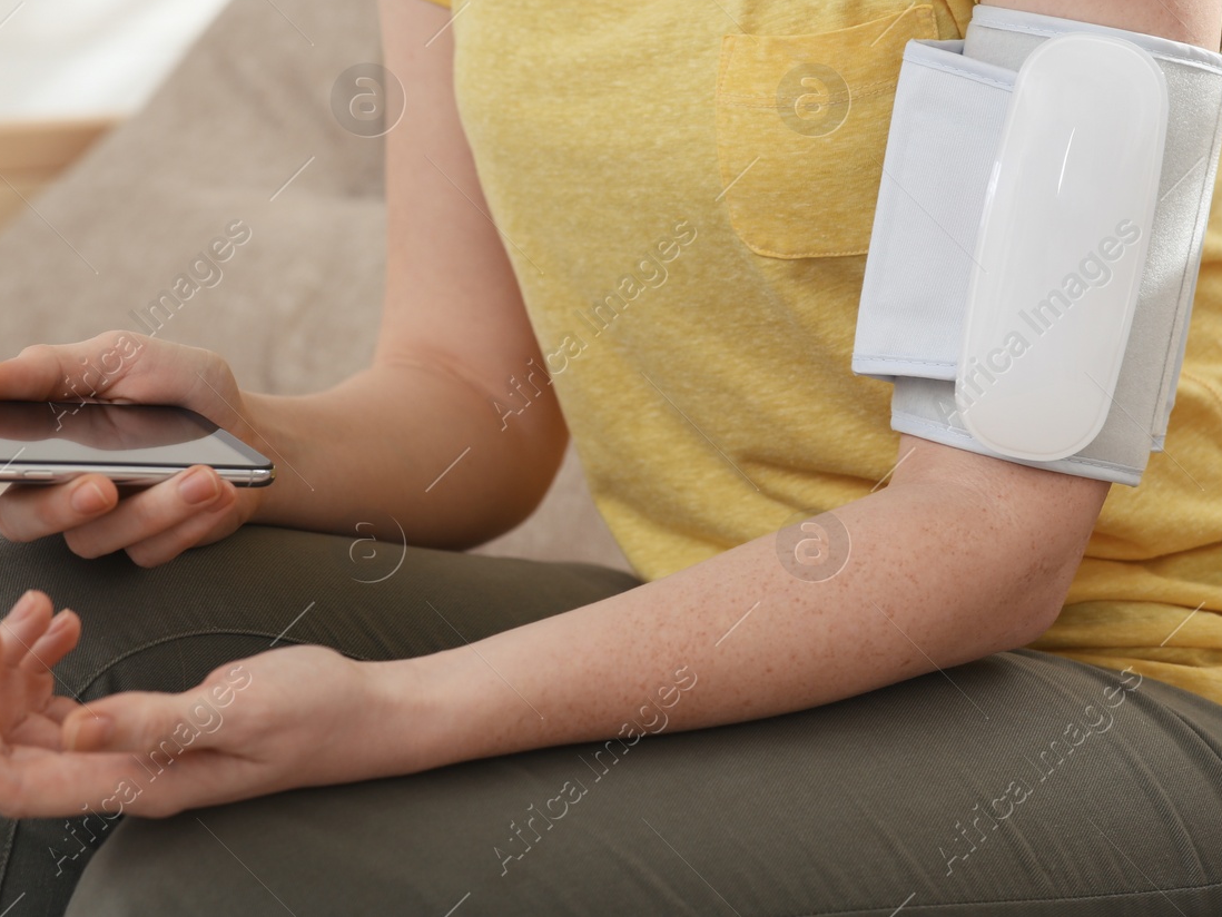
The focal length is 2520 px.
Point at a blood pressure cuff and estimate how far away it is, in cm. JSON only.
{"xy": [1044, 237], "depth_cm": 73.9}
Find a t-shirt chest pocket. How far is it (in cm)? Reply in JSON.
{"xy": [809, 132], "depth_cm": 82.0}
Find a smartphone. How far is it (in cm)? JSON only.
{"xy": [43, 441], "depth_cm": 79.5}
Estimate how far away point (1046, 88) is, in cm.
74.0
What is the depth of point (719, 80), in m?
0.835
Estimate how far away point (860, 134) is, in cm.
81.7
